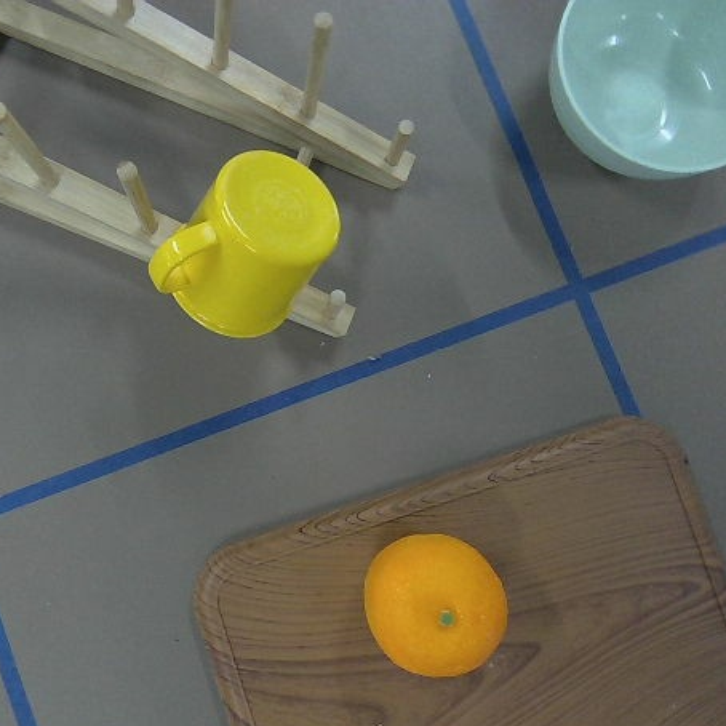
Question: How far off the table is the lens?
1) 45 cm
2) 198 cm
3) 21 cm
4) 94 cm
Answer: 1

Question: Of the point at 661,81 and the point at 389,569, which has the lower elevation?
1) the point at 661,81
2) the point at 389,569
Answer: 1

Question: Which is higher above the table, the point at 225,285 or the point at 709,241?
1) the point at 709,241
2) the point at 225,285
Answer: 2

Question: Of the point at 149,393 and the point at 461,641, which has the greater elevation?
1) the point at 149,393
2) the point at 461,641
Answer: 2

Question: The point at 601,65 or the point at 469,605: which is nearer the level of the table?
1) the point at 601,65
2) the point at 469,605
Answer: 1

